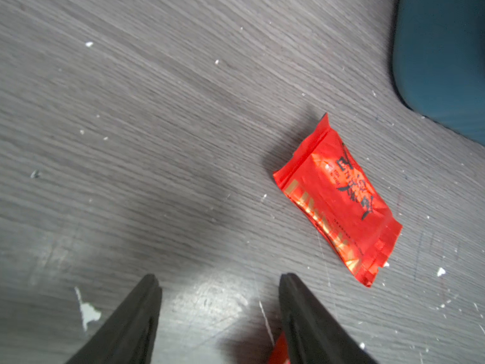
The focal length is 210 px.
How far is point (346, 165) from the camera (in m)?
0.133
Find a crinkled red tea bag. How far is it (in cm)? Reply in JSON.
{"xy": [323, 180], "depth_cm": 12.8}
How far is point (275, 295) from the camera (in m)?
0.136
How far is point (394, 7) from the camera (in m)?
0.179
